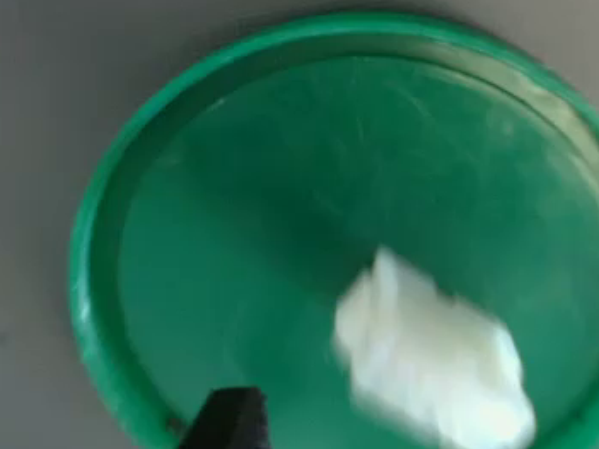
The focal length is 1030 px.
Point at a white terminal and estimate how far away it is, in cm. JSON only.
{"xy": [432, 361], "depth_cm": 14.9}
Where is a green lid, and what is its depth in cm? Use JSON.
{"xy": [364, 156], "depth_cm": 14.8}
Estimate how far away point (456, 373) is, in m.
0.149
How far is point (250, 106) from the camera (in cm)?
14.4
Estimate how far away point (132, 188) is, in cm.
14.9
